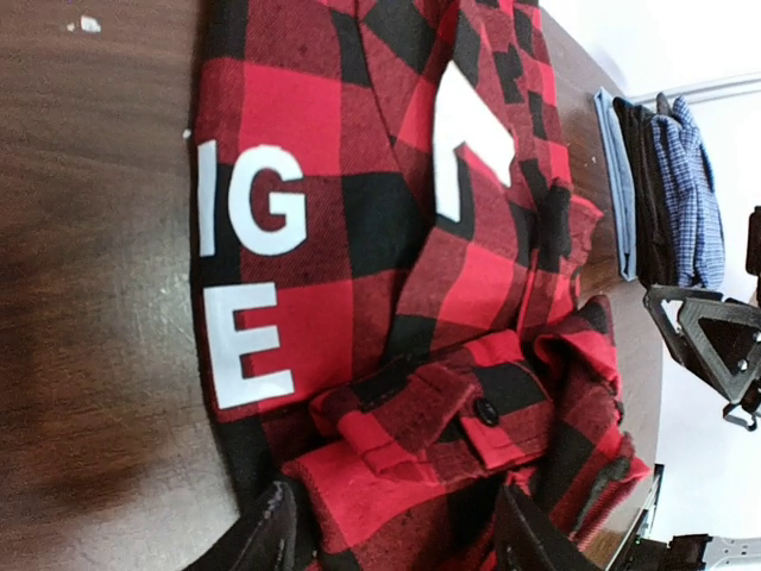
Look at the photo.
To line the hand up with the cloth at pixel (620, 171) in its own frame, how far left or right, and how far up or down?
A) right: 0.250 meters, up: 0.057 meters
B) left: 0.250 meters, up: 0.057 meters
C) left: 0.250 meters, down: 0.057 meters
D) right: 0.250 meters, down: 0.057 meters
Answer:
A) right: 0.250 meters, up: 0.057 meters
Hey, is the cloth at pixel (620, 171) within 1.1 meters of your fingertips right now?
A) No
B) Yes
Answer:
B) Yes
